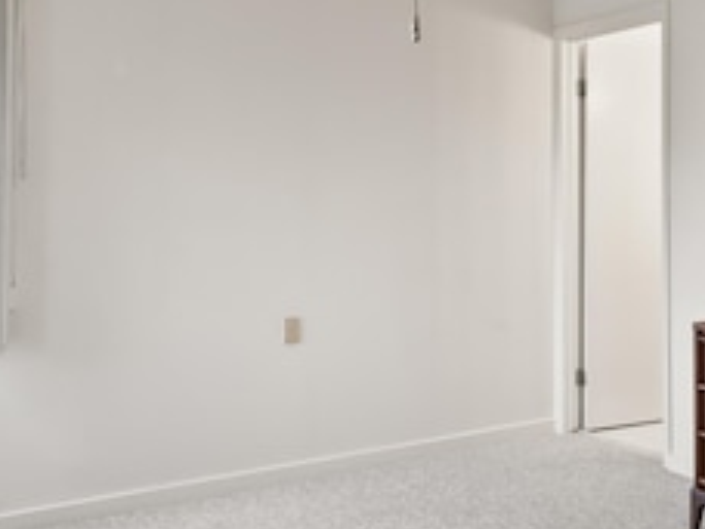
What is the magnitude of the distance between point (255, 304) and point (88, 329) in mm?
638

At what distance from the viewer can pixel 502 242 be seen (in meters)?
4.68

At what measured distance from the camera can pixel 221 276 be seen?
13.6 ft

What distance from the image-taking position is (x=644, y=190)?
4842mm

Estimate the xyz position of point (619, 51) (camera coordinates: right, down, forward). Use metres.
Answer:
(1.41, -1.13, 4.73)

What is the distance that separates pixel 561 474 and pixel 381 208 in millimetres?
1453

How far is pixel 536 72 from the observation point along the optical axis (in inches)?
185

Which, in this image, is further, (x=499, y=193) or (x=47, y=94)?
(x=499, y=193)

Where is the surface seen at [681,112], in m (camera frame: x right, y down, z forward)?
(1.45, -0.67, 3.90)

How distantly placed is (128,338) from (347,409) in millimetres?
994

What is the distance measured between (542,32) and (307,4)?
127 cm

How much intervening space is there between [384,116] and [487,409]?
1.53 metres

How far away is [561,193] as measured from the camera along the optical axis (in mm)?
4698

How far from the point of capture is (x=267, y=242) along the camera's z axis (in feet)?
13.8

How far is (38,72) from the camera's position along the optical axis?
380 centimetres

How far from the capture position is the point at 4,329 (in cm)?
376

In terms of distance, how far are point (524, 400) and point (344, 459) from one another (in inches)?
39.0

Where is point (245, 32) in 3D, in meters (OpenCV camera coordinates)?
(-0.41, -0.98, 4.10)

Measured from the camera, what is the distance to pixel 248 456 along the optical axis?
4231 mm

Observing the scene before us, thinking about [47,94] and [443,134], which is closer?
[47,94]
